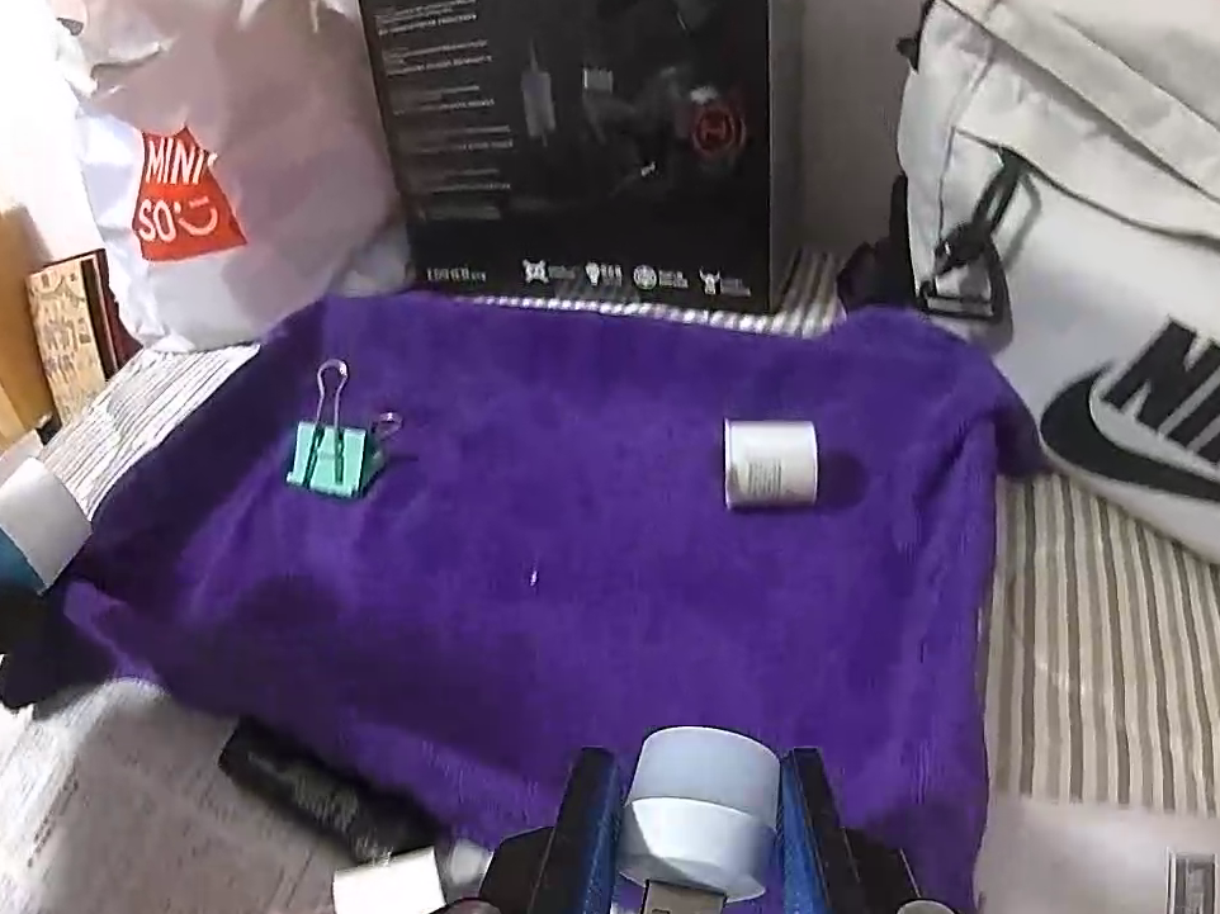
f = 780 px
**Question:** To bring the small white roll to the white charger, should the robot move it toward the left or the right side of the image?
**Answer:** left

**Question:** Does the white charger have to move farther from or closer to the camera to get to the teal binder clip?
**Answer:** farther

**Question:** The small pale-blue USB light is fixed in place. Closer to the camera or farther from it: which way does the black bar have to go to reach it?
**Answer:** closer

